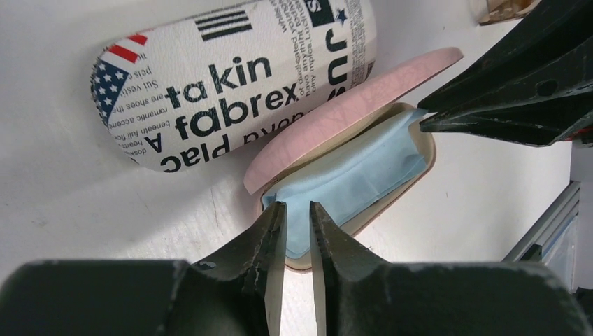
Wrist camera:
After a 10 centimeters push forward along its pointing axis, is the end effector still shy of the light blue cloth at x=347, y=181?
no
For this frame, decide whether the end effector is aligned with the pink oblong case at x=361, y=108 to within 2.3 centimeters.
no
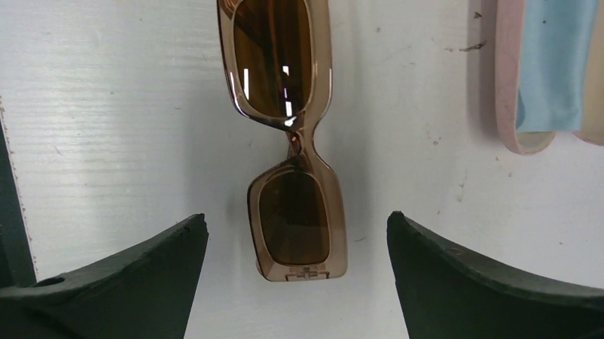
After a 5 centimeters push forward along its pointing axis, is the end effector still shy of the light blue cloth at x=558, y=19?
yes
